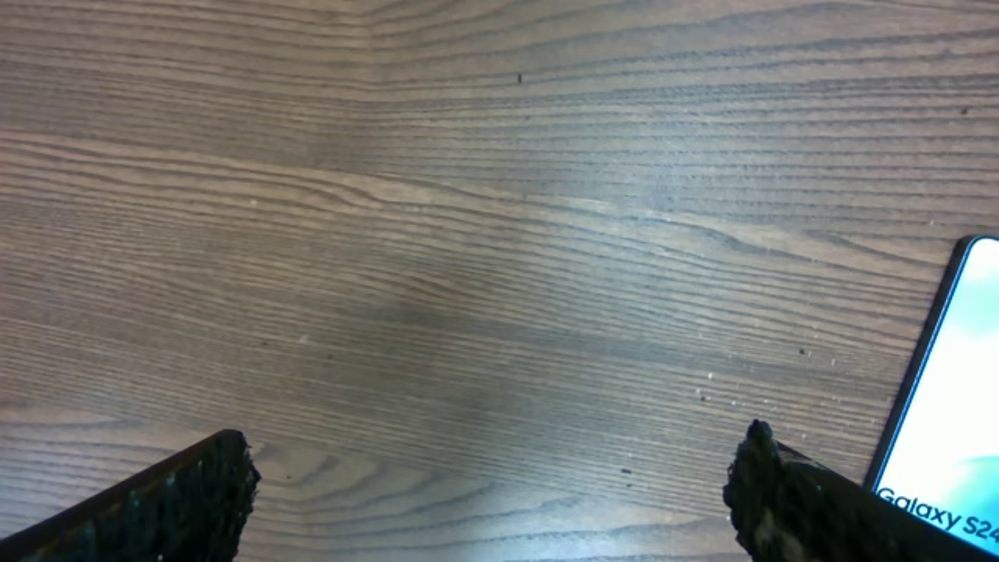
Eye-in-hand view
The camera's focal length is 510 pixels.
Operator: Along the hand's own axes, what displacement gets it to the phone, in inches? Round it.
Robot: right 9, then down 5, then forward 5
